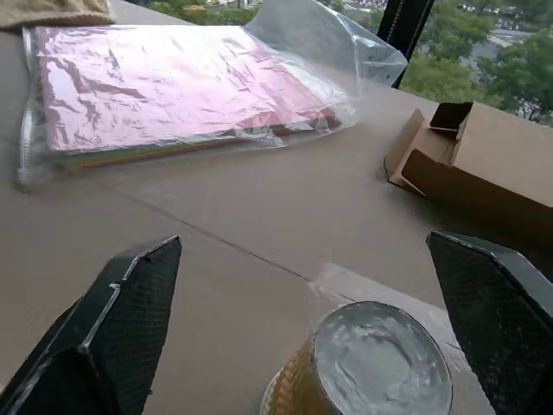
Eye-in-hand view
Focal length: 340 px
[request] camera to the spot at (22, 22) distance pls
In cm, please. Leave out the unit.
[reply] 39.6
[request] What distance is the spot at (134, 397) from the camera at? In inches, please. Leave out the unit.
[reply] 2.7
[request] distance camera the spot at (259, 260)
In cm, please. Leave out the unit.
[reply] 23.5
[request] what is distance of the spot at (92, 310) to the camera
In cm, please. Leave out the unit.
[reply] 6.2
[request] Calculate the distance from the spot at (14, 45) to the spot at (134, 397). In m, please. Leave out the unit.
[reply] 0.464
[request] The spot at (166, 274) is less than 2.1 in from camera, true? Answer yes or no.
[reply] no
